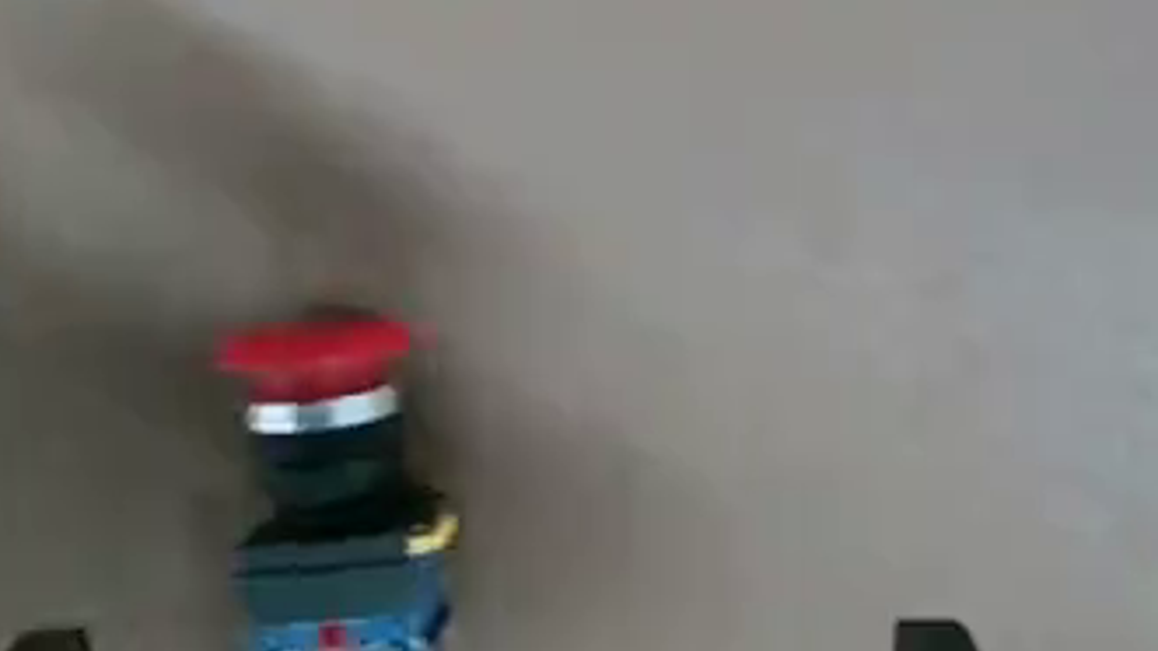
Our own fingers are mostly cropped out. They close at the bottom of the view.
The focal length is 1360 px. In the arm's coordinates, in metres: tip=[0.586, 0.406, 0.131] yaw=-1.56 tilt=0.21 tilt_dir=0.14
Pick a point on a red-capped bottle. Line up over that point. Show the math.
Red-capped bottle: at (323, 523)
Spot straight below the gripper: (559, 487)
Offset right in the picture ~ -0.043 m
Offset up in the picture ~ -0.005 m
Picture right, in the arm's axes = (cos(yaw), sin(yaw)) = (cos(-1.56), sin(-1.56)) = (0.011, -1.000)
Picture up, in the arm's axes = (-sin(yaw), cos(yaw)) = (1.000, 0.011)
Move = offset right * picture right + offset up * picture up = -0.043 * (0.011, -1.000) + (-0.005) * (1.000, 0.011) = (-0.005, 0.043) m
New position = tip + move = (0.586, 0.406) + (-0.005, 0.043) = (0.581, 0.449) m
Distance to move = sqrt((-0.005)**2 + 0.043**2) = 0.043 m
Lined up before the move (within 0.02 m)? 0.043 >= 0.02, so no
